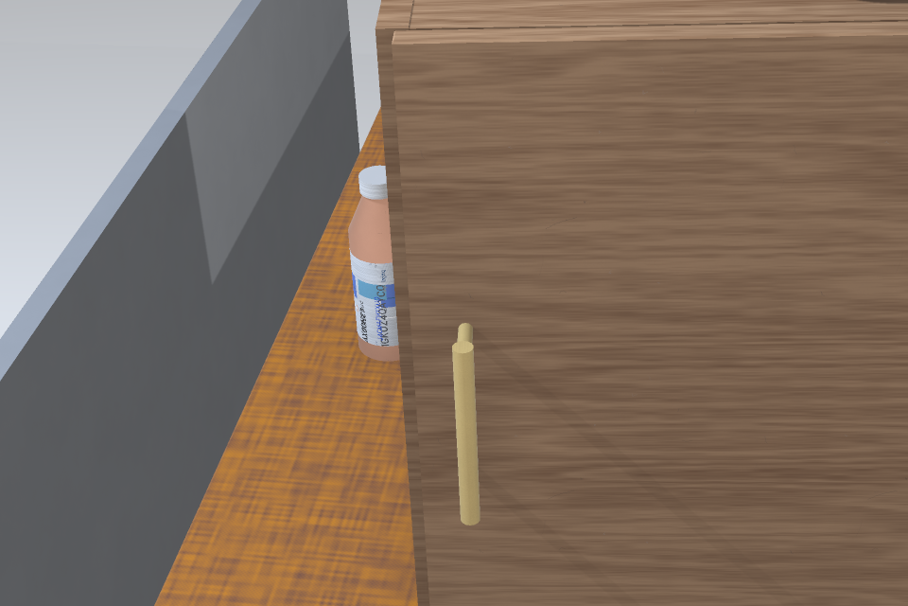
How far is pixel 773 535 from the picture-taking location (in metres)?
0.858

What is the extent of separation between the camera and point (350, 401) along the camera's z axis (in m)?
1.165

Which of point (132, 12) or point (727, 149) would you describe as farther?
point (132, 12)

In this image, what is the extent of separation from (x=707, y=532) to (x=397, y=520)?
0.267m

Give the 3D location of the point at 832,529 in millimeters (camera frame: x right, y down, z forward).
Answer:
(217, 130, 854)

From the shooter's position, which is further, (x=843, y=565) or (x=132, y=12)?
(x=132, y=12)

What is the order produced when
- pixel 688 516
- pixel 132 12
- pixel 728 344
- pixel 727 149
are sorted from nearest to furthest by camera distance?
pixel 727 149
pixel 728 344
pixel 688 516
pixel 132 12

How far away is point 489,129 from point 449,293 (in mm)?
98

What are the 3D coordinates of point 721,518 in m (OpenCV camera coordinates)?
(0.153, 0.123, 0.853)

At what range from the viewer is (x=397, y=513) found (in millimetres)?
1055

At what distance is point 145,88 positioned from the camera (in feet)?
11.112

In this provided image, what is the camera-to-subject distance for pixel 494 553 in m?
0.876

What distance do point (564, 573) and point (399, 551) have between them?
0.174 metres

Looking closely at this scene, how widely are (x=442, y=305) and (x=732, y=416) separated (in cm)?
17.2

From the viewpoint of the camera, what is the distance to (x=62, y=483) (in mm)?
1087

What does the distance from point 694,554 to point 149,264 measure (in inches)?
22.21

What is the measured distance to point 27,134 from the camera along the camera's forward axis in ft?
10.560

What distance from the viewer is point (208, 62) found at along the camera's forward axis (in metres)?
1.378

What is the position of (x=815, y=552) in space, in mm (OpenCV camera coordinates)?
(210, 145, 864)

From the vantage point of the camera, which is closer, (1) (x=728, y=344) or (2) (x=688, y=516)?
(1) (x=728, y=344)

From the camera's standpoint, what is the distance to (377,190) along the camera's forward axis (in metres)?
1.131

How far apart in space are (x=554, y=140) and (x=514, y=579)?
295mm

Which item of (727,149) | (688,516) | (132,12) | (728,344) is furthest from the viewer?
(132,12)
